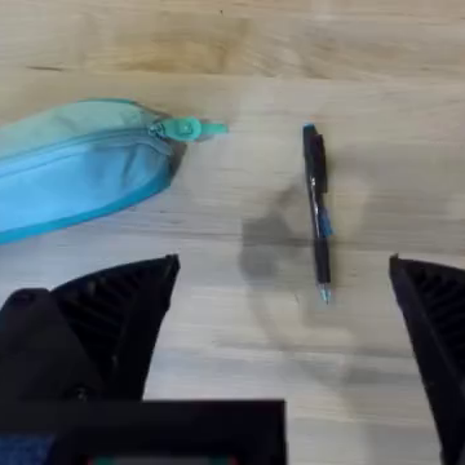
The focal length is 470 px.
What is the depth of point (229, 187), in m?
0.394
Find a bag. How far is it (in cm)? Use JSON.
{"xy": [30, 175], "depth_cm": 31.4}
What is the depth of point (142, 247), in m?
0.402
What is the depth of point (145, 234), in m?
0.401
